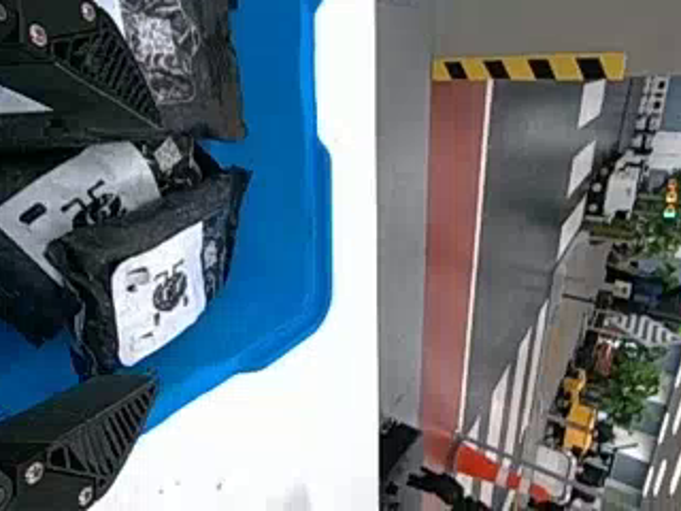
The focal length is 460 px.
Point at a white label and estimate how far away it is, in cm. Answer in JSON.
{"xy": [98, 186], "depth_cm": 20.8}
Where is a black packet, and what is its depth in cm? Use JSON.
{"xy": [145, 262], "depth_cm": 20.8}
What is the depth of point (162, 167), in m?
0.23
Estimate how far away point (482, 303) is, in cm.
381.6
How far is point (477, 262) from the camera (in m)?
3.52
